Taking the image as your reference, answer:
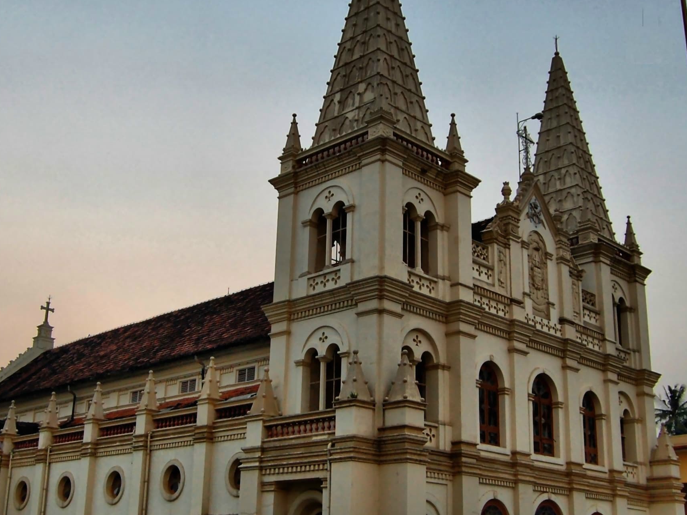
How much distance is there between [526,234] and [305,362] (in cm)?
1065

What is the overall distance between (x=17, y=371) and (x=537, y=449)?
111ft

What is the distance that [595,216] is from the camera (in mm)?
39303

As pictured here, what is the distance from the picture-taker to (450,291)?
29.7 meters

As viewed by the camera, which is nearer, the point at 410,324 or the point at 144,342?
the point at 410,324

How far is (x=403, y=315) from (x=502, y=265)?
6.27m

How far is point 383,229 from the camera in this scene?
91.5 ft

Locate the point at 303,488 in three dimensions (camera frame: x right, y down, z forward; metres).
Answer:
(-1.19, 6.85, 26.58)

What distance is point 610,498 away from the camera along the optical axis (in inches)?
1347

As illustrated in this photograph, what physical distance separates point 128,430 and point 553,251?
1799 centimetres

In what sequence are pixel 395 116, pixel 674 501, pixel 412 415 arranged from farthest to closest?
pixel 674 501, pixel 395 116, pixel 412 415

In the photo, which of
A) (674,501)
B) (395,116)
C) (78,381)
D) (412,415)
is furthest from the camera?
(78,381)

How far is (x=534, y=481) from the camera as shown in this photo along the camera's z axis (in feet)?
99.6

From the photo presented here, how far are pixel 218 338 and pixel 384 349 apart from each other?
11569mm

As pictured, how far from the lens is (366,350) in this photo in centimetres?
2670

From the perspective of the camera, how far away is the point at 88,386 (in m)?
42.3

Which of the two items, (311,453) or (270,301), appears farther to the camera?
(270,301)

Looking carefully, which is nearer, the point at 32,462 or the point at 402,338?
the point at 402,338

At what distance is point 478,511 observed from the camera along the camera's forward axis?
27.5 m

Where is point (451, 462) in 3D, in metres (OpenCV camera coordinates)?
(3.35, 6.34, 27.79)

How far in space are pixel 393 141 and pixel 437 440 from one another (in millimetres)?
9506

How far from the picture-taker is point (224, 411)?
101 feet

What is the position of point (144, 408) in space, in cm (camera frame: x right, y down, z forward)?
(-749, 568, 3365)
